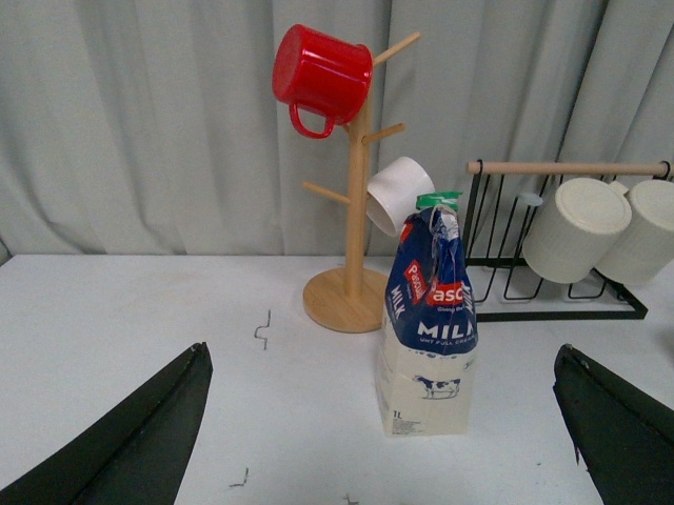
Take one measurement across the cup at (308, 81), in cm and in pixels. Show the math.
Real span ≈ 9.0 cm
Opposite edges: (273, 70), (365, 100)
Span in the image = √((365 - 273)² + (100 - 70)²) = 97 px
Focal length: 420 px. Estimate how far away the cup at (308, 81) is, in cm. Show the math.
Depth = focal length · real span / span in the image = 420 · 9.0 / 97 = 39.0 cm
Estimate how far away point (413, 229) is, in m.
0.337
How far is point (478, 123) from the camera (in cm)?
52.0
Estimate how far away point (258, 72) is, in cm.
47.5
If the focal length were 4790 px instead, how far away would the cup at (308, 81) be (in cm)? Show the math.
Depth = focal length · real span / span in the image = 4790 · 9.0 / 97 = 444.4 cm
